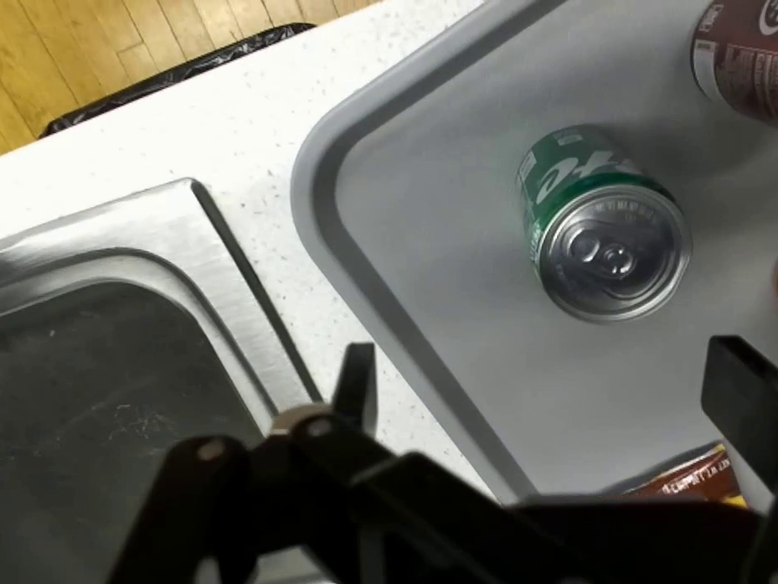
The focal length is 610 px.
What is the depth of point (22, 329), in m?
0.513
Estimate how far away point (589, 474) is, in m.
0.392
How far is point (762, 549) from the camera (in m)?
0.075
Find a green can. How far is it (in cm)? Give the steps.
Position in the image: (608, 235)
Edges: (530, 258), (666, 190)
Size in the image = √((666 - 530)² + (258 - 190)²) = 152 px
True size ≈ 5.2 cm
Depth = focal length × true size / size in the image = 610 × 5.2 / 152 = 20.9 cm
